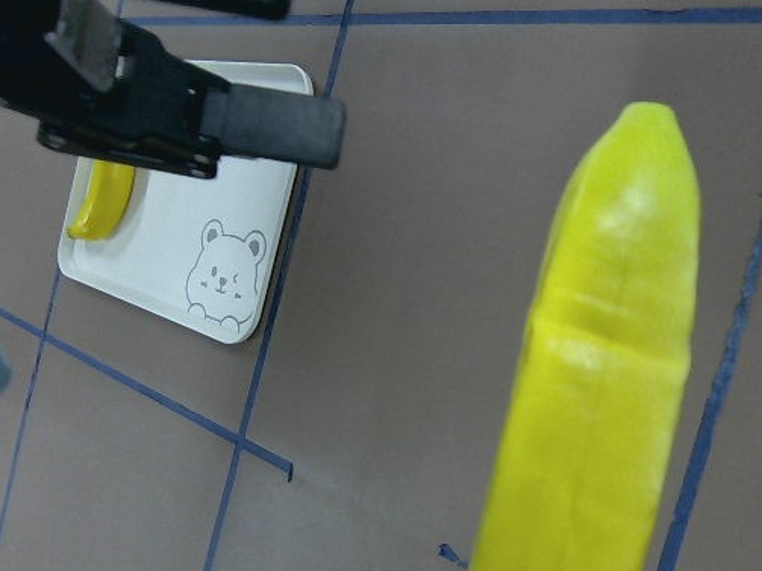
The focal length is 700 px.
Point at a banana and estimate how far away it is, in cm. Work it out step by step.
Location: (591, 420)
Opposite edges: (512, 392), (674, 430)
Size in pixels = √((674 − 512)² + (430 − 392)²) = 166 px
True size ≈ 3.5 cm
Depth = focal length × true size / size in pixels = 700 × 3.5 / 166 = 14.8 cm
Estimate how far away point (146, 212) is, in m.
0.774
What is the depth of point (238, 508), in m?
0.645
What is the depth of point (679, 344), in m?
0.149
